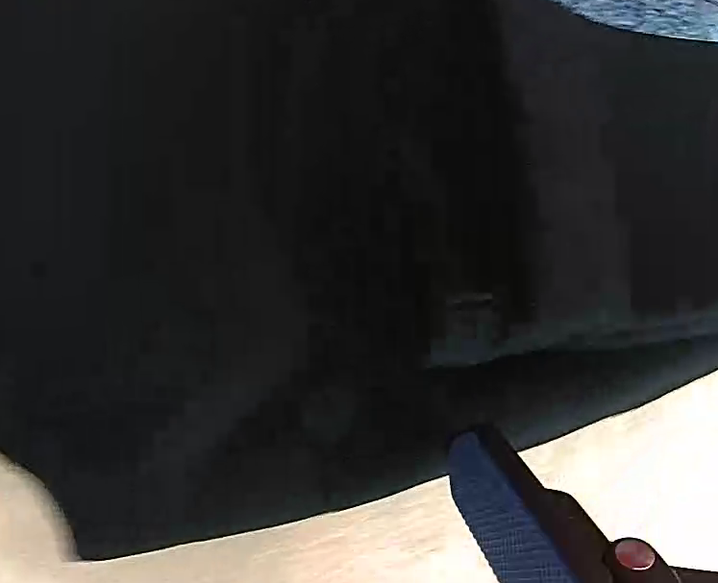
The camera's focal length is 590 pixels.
The depth of the spot at <209, 321> is 160 mm.
A straight line from the spot at <232, 97> to the spot at <209, 321> would be 65 mm long.
In the real scene, the spot at <187, 197> and the spot at <58, 194> are separated by 38 mm, point to point.
In this image, the depth of the spot at <364, 581> is roughly 179 mm.
The camera's distance to the spot at <187, 197> comes out to 162 mm.
From the spot at <240, 355> to the spot at <391, 398> it is 45 mm.
